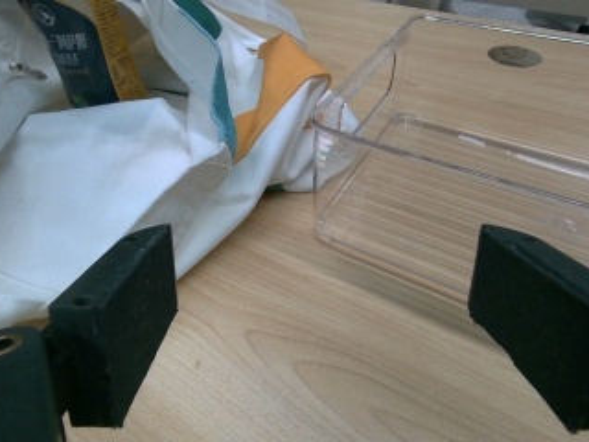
**Give me the depth of the point at column 527, row 345. Report lengths in cm.**
8.3

**Need depth of the point at column 402, row 32 from the camera. Report lengths in cm.**
25.3

**What depth would a depth sensor at the camera report for the point at column 543, row 116? Report lengths in cm.**
31.9

**Depth to the point at column 162, row 361, please. Report lengths in cm.**
18.6

**Depth of the point at column 450, row 251 from the viewer? Report lengths in cm.**
22.5

**What's the distance between the point at column 543, row 116 and the point at column 450, row 251? Report lengths in cm.**
17.7

